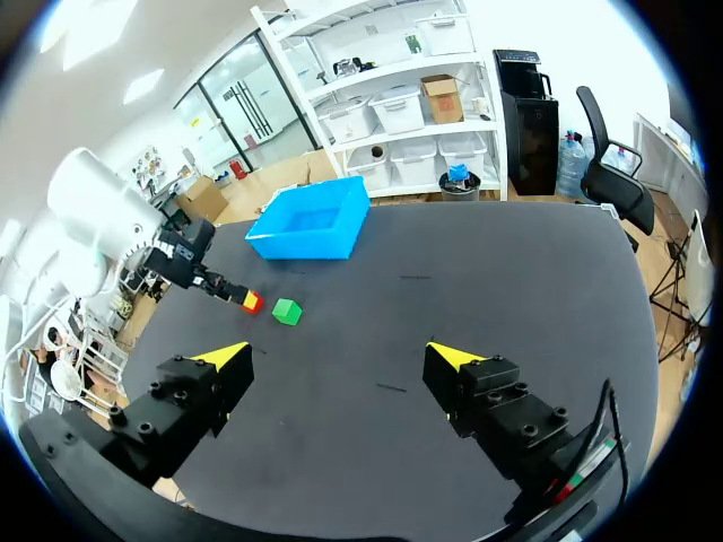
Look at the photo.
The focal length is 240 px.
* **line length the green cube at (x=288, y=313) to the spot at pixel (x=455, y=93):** 1325 millimeters
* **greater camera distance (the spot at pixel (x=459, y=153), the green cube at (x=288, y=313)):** the spot at pixel (x=459, y=153)
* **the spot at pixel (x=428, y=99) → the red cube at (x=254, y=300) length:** 1304 millimeters
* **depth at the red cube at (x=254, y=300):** 391 millimeters
